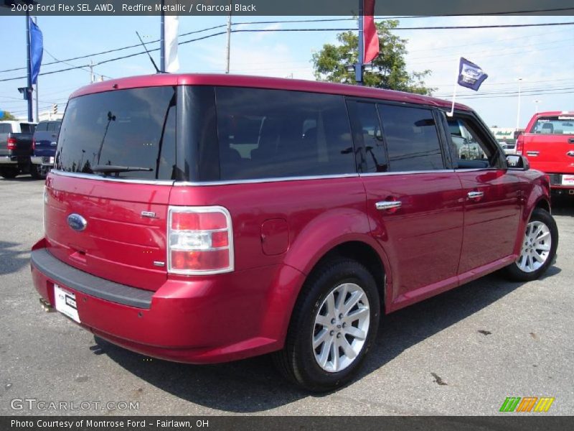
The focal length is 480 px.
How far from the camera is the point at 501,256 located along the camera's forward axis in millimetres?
4602

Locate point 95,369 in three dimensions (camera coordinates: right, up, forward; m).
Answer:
(-1.28, -1.03, 3.18)

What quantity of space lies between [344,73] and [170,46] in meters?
9.58

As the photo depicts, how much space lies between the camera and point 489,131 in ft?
15.0

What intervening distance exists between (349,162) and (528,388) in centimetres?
183

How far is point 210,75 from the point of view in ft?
8.26

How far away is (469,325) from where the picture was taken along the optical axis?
405cm

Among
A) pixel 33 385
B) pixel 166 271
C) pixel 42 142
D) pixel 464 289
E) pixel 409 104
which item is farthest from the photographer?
pixel 42 142

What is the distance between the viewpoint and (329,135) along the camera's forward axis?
3.06m

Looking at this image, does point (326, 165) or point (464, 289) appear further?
point (464, 289)

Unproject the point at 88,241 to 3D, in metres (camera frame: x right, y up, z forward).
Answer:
(-1.15, -0.15, 2.76)

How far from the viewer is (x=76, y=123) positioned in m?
3.16

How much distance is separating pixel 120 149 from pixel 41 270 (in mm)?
1025

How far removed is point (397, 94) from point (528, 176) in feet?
7.08

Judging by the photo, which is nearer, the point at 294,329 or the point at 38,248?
the point at 294,329

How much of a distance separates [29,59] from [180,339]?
81.2 feet

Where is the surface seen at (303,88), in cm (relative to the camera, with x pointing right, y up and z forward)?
(10, 78, 295)

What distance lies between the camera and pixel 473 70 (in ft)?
16.2

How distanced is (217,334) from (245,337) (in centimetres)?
17

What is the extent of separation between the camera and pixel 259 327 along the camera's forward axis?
2.55 metres

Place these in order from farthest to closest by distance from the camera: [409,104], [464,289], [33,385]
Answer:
[464,289] > [409,104] > [33,385]

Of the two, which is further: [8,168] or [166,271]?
[8,168]

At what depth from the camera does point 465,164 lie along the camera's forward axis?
4.14m
